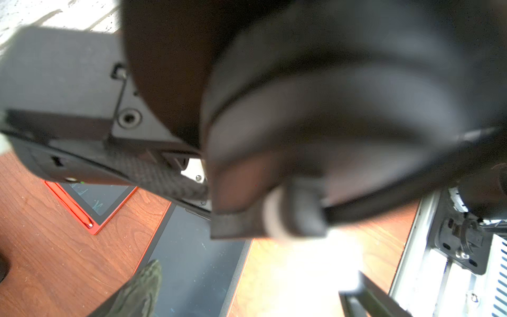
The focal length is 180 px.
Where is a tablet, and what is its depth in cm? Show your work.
Position in the image: (203, 264)
Opposite edges: (145, 251), (234, 294)
Apparent size = √((234 - 145)² + (294 - 251)²) = 99 px
True size ≈ 14.1 cm
Depth = focal length × true size / apparent size = 180 × 14.1 / 99 = 25.6 cm
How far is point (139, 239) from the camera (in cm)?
26.4
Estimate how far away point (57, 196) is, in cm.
28.3
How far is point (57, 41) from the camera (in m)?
0.07
